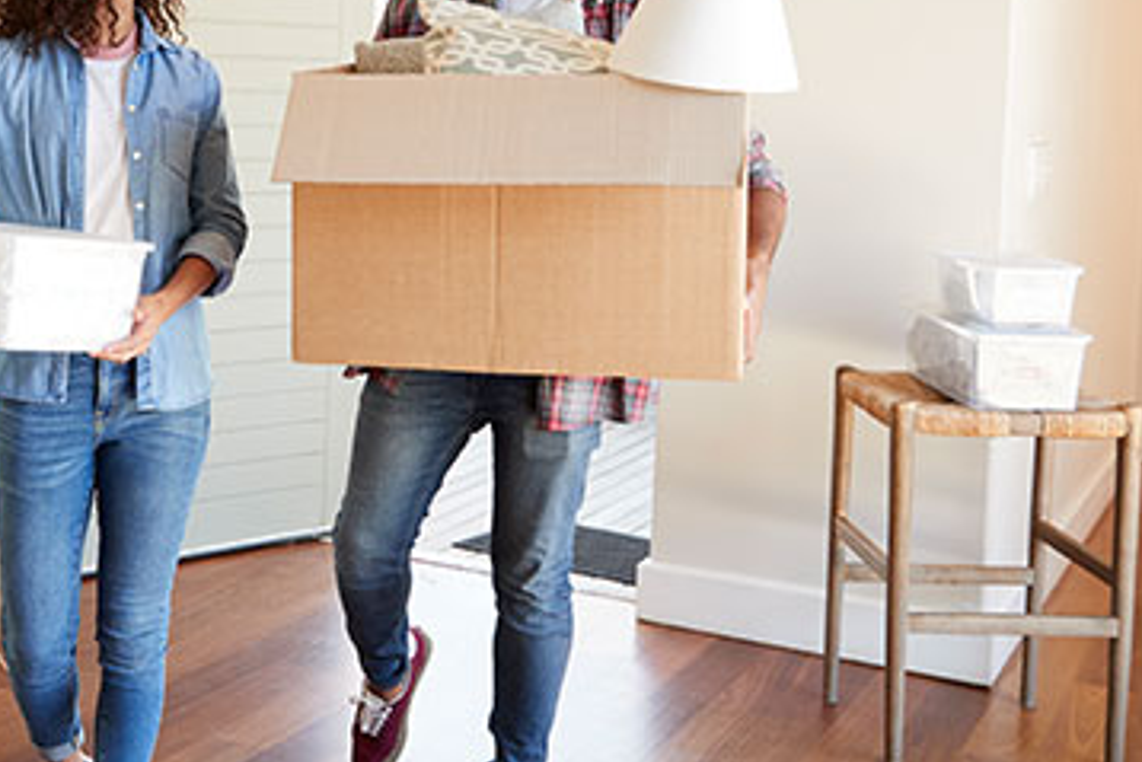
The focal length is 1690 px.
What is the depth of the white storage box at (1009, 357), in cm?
280.7
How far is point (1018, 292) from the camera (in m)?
2.854
